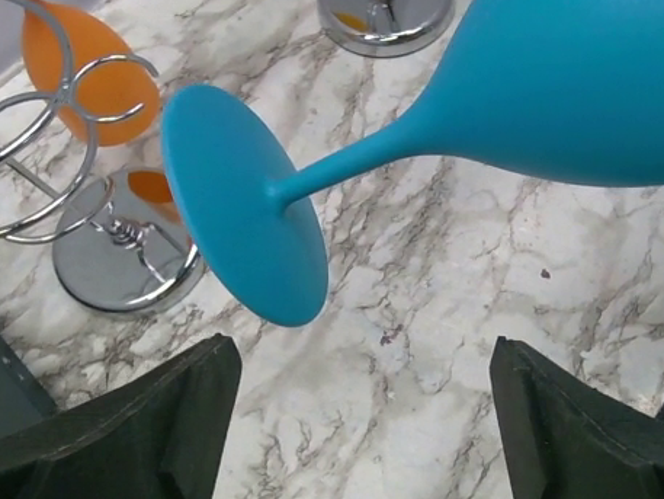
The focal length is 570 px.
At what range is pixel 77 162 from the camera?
0.599 metres

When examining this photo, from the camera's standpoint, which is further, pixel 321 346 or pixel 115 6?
pixel 115 6

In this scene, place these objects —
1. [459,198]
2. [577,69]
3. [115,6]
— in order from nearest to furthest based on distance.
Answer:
[577,69], [459,198], [115,6]

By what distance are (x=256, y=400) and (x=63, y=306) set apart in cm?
20.4

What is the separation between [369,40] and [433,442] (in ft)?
1.304

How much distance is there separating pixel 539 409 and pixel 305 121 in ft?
1.666

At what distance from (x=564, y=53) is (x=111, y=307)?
472 millimetres

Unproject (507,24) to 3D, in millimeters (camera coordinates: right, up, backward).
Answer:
(38, 49, -122)

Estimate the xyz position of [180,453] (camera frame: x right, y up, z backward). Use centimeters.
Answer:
(-2.9, -4.0, -11.2)

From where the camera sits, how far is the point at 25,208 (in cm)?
58.5

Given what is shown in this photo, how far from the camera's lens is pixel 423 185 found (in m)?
0.537

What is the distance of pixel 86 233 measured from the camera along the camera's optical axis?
0.539m

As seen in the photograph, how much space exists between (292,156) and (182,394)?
0.470 m

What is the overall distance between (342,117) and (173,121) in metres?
0.441

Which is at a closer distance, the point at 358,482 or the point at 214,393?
the point at 214,393

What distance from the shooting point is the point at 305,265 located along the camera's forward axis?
17.5cm

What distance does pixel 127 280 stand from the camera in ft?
1.699

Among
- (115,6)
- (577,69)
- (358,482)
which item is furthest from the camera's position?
(115,6)

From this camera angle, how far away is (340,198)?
0.543 meters

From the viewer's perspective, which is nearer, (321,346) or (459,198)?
(321,346)

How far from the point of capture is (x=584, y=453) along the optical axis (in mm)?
78

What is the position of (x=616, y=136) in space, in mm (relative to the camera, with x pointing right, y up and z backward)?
(62, 25, -120)

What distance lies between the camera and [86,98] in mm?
449
